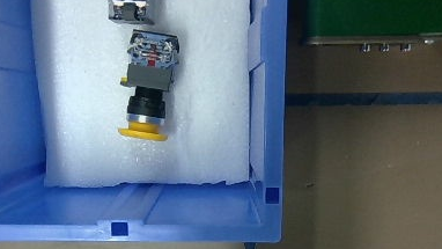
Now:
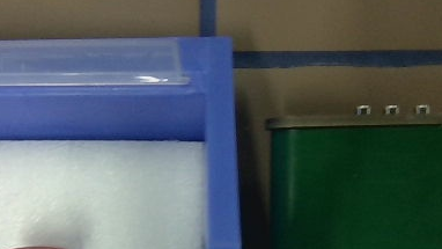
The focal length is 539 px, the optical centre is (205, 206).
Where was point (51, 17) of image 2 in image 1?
out of view
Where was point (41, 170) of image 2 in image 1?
out of view
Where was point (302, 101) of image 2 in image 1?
out of view
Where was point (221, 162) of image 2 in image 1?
out of view
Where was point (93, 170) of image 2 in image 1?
out of view
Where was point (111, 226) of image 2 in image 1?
out of view
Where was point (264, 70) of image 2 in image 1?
out of view
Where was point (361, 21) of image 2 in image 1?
out of view
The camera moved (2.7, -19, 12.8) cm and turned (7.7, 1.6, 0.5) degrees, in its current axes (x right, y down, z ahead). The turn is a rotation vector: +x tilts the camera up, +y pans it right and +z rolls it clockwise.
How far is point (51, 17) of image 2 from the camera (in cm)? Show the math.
In image 1: out of view, so can't triangulate
Estimated depth ≈ 32.5 cm
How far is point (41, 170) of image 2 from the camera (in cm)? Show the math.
In image 1: out of view, so can't triangulate
Estimated depth ≈ 30.9 cm
